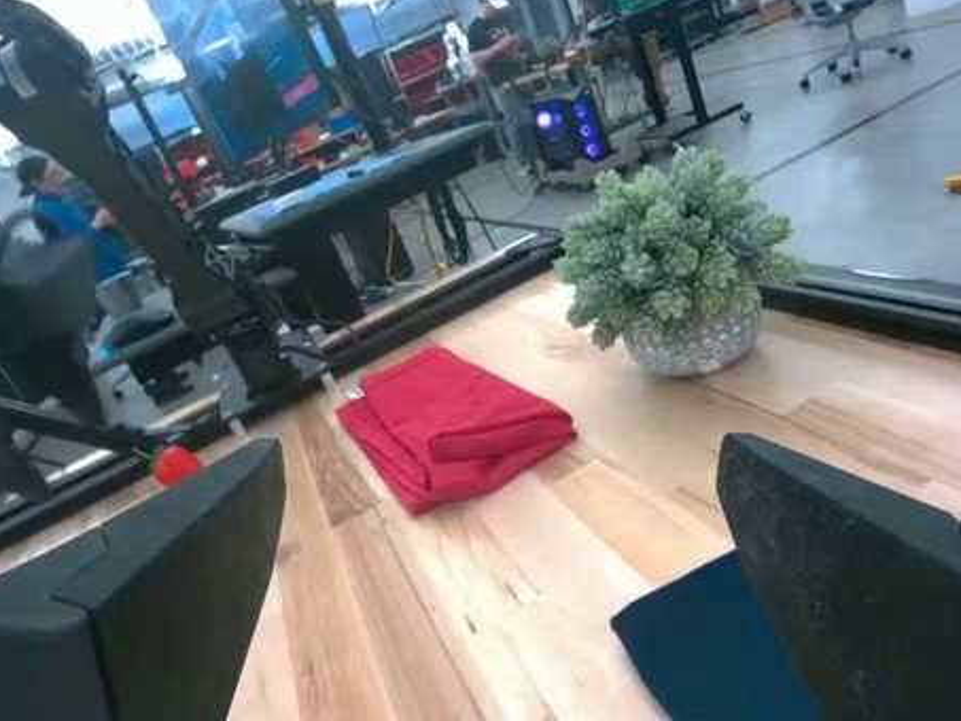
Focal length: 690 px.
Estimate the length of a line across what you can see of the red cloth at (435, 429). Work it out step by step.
Real span ≈ 12.3 cm
Opposite edges: (375, 468), (508, 383)
Apparent span = √((508 - 375)² + (468 - 383)²) = 158 px
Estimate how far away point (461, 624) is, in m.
0.352
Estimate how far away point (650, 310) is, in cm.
41.2
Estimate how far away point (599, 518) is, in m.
0.383
